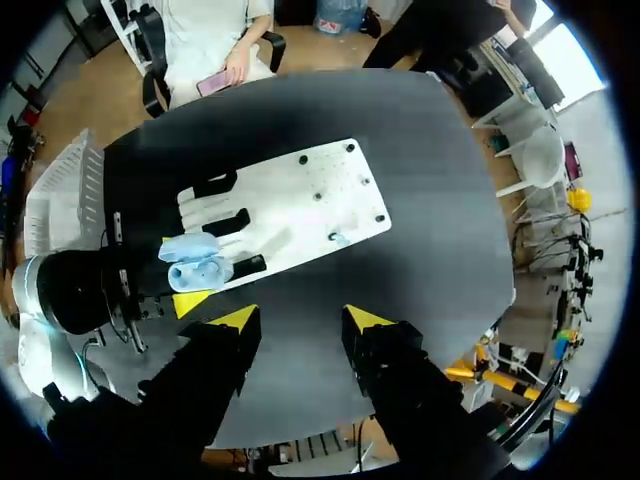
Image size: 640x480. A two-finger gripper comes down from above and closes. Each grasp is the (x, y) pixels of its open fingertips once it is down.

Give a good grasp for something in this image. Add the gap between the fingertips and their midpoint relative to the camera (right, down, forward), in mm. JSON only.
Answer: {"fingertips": [[215, 175], [221, 201]], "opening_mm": 42, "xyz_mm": [-128, -64, 277]}

